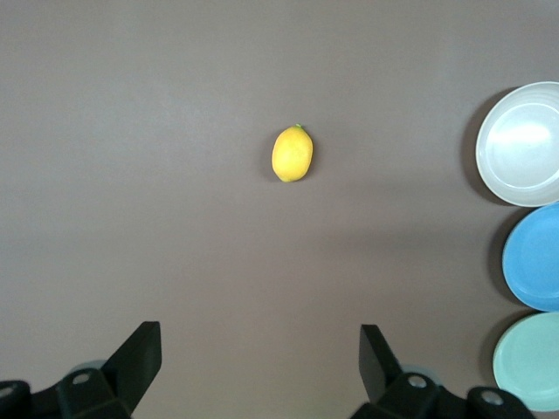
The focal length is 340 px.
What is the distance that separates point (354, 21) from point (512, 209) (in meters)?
0.41

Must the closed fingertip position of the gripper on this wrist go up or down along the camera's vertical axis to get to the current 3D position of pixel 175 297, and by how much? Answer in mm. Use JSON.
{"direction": "down", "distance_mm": 91}

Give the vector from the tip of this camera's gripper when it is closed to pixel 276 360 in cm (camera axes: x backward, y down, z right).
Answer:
(-47.0, 21.4, -0.1)

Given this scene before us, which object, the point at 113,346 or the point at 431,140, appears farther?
the point at 113,346

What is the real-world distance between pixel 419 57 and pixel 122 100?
49.2cm

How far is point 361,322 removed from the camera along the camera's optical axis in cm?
61.9

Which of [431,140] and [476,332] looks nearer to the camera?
[431,140]

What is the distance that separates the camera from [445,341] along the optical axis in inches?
24.54

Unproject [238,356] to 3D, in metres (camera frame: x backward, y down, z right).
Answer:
(-0.634, 0.270, -0.083)

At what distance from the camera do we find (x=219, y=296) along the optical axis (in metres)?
0.61

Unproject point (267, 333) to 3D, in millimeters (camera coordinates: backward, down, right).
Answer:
(-626, 222, -27)

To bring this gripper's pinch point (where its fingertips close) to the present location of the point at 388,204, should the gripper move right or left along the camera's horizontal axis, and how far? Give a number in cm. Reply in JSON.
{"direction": "right", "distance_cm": 19.3}

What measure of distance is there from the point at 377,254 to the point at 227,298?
281 mm

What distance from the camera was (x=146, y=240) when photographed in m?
0.60

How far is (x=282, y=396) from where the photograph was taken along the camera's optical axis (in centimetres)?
64.7

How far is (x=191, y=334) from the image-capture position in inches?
24.77

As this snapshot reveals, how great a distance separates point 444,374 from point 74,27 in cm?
88.7

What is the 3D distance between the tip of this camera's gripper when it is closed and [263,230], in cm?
43.1

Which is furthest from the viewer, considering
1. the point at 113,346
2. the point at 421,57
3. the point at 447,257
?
the point at 113,346

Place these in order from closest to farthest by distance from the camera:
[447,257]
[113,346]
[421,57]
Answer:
[421,57] → [447,257] → [113,346]

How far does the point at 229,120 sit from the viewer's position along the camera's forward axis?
1.849 ft

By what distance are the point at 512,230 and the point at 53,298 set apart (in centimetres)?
83.7

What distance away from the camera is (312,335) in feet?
2.05

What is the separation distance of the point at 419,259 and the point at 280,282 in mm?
250

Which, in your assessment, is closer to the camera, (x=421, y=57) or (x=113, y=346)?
(x=421, y=57)

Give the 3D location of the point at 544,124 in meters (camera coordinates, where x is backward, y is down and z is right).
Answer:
(-0.547, -0.145, 0.428)

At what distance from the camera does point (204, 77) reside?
552 mm
